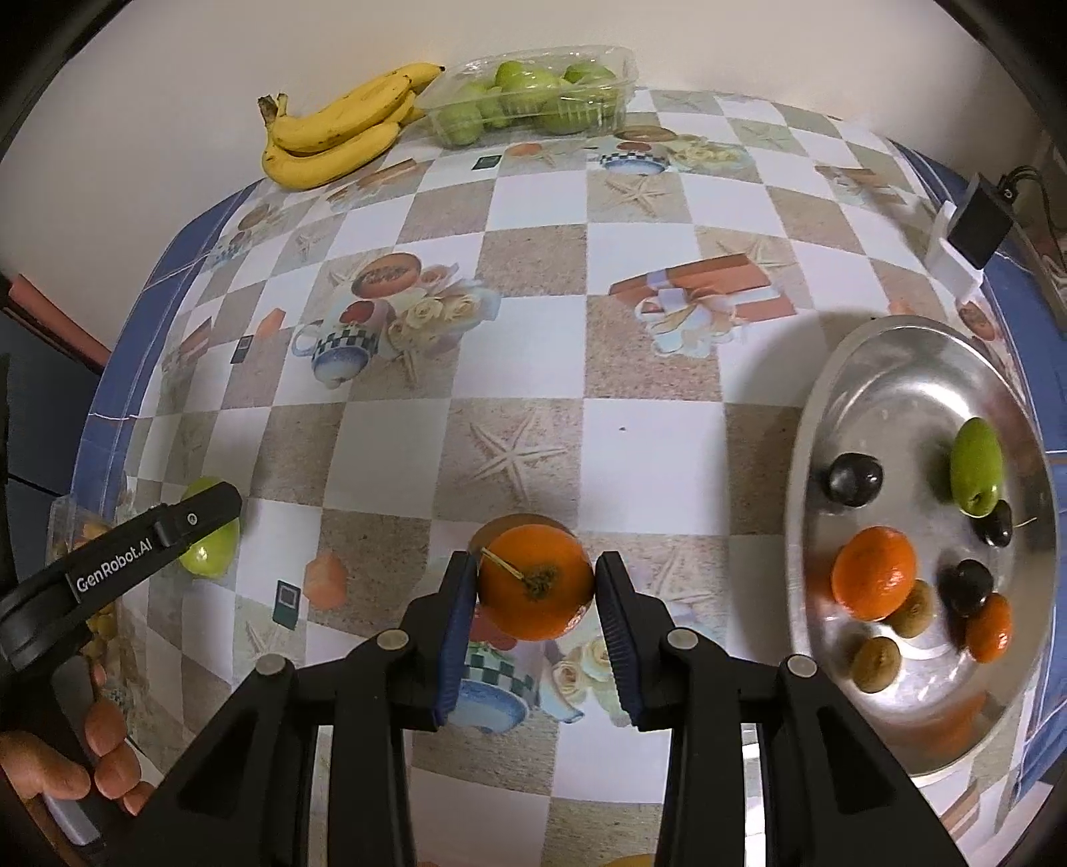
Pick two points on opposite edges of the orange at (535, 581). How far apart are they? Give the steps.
Actual size ~ 3.6 cm
Endpoints: (535, 523), (535, 640)
Apparent size = 640 - 523 = 117 px
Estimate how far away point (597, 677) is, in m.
0.152
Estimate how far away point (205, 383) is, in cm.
25.9
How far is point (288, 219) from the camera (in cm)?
31.0
